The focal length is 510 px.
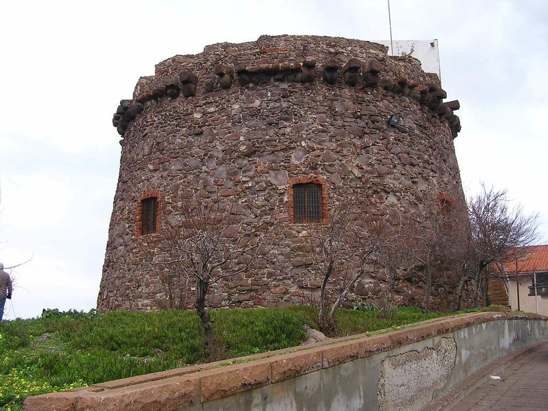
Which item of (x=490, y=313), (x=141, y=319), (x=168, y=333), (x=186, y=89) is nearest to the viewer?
(x=168, y=333)

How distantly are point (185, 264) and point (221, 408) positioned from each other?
340 centimetres

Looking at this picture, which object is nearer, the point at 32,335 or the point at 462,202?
the point at 32,335

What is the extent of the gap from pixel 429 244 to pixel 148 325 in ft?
22.9

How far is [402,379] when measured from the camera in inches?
233

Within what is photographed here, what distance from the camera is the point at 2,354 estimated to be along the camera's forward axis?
21.1ft

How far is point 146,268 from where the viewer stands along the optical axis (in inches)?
522

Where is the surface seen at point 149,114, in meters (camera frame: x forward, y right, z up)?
(14.66, -3.58, 2.62)

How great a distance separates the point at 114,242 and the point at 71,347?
26.1 feet

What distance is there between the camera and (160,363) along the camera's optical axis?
5.70 metres

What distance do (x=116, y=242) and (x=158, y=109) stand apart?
3991mm

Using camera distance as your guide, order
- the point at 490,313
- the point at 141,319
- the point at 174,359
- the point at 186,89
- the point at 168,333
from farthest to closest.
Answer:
the point at 186,89, the point at 490,313, the point at 141,319, the point at 168,333, the point at 174,359

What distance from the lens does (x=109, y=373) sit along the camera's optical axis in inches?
211

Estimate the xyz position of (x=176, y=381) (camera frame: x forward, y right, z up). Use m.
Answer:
(3.19, -0.61, -1.10)

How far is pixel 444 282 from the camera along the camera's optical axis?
13617 millimetres

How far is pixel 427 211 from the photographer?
13.4m

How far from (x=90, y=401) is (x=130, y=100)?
535 inches

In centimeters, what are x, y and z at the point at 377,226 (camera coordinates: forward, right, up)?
(1205, 245, -49)

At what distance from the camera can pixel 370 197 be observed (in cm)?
1286

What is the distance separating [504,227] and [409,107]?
165 inches

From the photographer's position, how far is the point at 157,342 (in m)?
6.98

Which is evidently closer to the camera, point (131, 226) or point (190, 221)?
point (190, 221)

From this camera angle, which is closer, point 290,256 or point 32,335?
point 32,335
